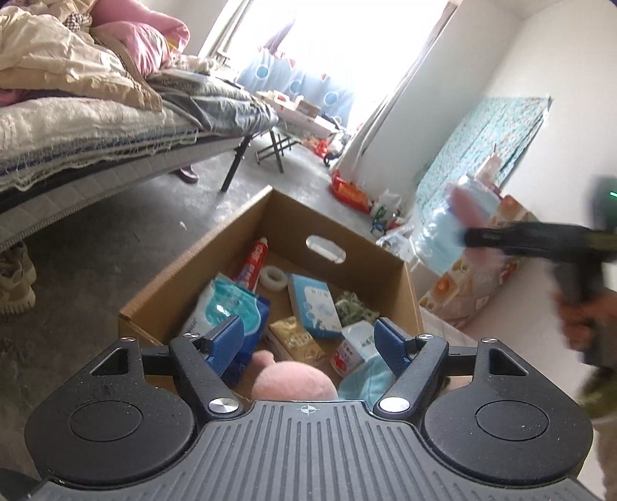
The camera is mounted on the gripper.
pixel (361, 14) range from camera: 259.0 cm
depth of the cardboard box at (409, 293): 41.7 cm
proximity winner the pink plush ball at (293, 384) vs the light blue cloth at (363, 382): The pink plush ball
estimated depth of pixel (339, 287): 54.5 cm
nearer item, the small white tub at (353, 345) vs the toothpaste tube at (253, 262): The small white tub
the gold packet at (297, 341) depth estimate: 34.6 cm
